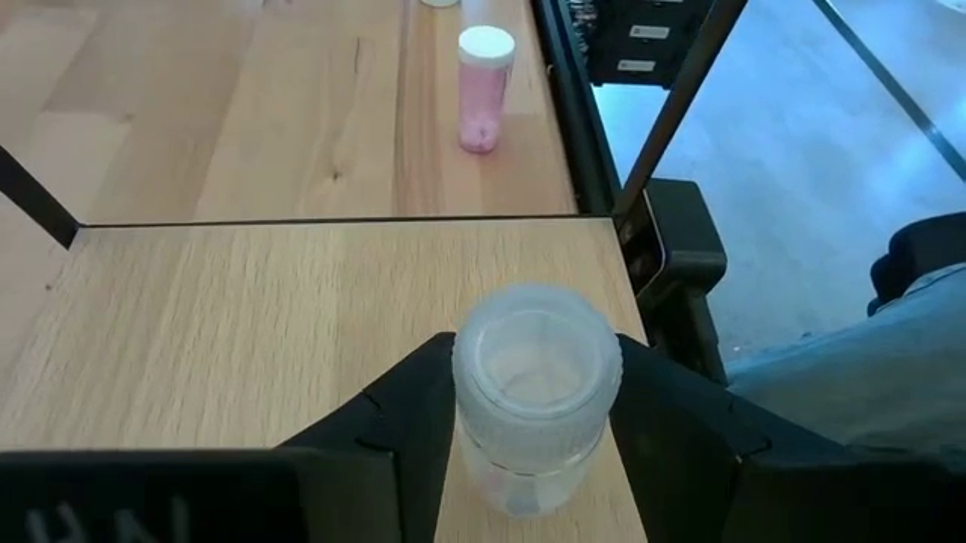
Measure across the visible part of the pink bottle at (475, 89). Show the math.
Physical size ≈ 2.3 cm
Edge pixels: (459, 89), (504, 89)
Size in the image = 504 − 459 = 45 px
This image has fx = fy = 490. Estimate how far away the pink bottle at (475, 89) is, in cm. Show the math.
Depth = focal length × physical size ÷ size in the image = 490 × 2.3 ÷ 45 = 25.0 cm
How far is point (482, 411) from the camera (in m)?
0.09
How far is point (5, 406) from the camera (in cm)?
13.9
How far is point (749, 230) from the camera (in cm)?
131.5
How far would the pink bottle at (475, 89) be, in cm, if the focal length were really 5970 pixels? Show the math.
Depth = focal length × physical size ÷ size in the image = 5970 × 2.3 ÷ 45 = 305.1 cm
